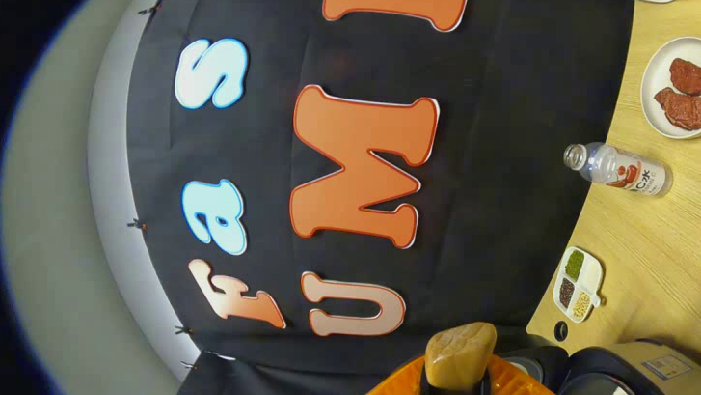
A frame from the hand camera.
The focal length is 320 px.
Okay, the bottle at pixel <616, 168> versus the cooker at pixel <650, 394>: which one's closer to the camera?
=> the cooker
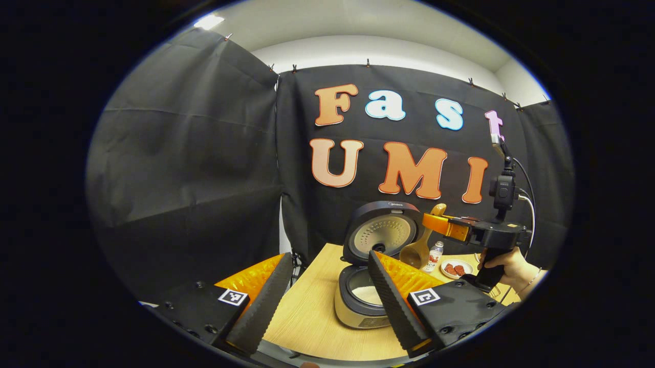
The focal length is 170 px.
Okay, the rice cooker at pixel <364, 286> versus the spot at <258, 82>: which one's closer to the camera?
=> the rice cooker at pixel <364, 286>
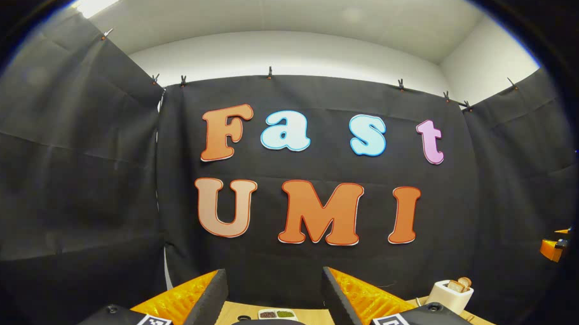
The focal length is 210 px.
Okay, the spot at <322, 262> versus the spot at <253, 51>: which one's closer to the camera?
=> the spot at <322, 262>
